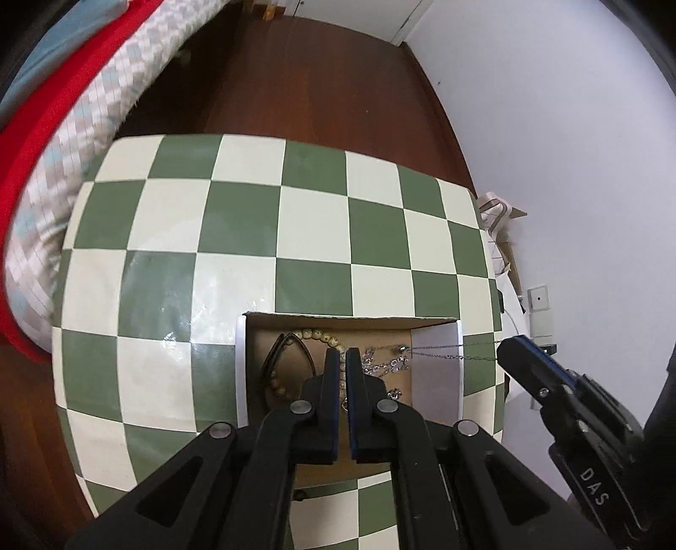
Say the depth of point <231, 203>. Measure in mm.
230
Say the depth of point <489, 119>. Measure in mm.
855
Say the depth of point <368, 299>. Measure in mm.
263
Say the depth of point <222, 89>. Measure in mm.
742
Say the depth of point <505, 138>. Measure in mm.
799
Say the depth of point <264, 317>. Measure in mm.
163
